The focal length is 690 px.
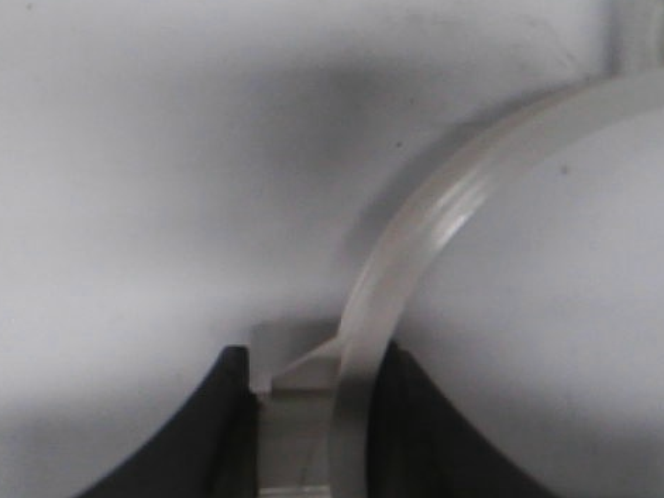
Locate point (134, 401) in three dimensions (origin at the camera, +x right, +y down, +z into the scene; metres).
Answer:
(-0.038, 0.029, 0.132)

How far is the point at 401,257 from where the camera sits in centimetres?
12.1

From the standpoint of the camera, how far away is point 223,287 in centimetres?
13.1

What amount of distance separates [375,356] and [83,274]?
56 millimetres

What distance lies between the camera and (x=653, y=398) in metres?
0.14

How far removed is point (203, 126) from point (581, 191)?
74mm

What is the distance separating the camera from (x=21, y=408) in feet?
0.43

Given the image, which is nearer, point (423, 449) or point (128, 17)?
point (423, 449)

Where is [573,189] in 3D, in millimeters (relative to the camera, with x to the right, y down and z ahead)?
(47, -11, 135)

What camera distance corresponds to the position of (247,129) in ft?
0.42

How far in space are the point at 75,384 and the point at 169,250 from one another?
0.03 m

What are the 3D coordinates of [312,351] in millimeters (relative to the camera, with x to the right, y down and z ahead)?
(-4, 18, 123)

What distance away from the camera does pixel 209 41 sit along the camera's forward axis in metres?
0.13

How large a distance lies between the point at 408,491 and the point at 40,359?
0.07 meters

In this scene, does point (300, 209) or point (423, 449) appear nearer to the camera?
point (423, 449)

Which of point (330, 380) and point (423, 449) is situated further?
point (330, 380)

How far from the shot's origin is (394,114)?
129 mm

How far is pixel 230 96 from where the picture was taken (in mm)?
127

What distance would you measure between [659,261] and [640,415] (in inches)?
1.24

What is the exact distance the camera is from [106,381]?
131 millimetres

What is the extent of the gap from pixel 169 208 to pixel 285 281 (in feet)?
0.08
